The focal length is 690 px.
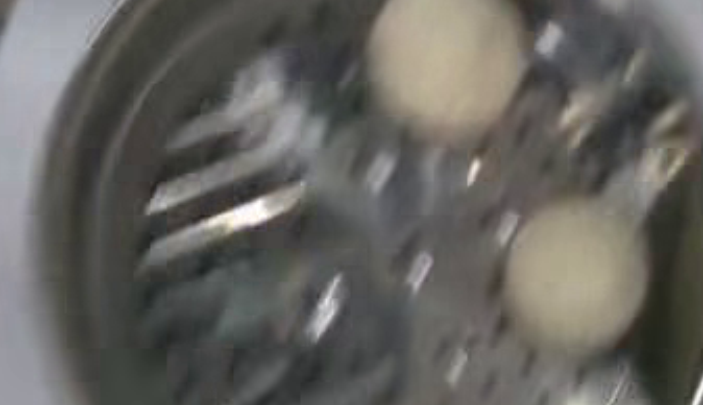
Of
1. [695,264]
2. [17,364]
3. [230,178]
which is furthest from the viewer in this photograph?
[17,364]

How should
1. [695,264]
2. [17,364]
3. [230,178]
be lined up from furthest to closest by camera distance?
[17,364]
[230,178]
[695,264]

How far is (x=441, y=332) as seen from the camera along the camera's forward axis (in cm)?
35.0

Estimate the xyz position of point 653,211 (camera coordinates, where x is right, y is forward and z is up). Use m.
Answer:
(0.148, 0.325, -0.004)

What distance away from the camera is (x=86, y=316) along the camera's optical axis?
29.4 centimetres

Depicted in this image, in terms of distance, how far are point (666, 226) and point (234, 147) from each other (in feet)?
0.689

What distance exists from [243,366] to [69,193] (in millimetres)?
107

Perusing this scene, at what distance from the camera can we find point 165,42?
1.047 ft

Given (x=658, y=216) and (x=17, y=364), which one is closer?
(x=658, y=216)

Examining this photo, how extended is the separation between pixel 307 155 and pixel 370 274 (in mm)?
65

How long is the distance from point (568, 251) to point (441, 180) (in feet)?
0.242

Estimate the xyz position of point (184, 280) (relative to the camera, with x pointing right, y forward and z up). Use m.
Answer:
(-0.075, 0.326, -0.036)

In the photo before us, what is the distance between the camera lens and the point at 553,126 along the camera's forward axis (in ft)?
1.168

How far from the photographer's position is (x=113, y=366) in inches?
12.03

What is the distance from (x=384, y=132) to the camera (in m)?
0.351

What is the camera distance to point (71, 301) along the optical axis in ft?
0.921

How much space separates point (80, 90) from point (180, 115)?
0.072 m

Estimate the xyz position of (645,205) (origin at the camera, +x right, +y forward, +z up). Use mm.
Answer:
(145, 328, -1)

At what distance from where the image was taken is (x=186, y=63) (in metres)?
0.338

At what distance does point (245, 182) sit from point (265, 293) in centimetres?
5.3

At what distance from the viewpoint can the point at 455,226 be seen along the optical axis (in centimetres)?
35.5
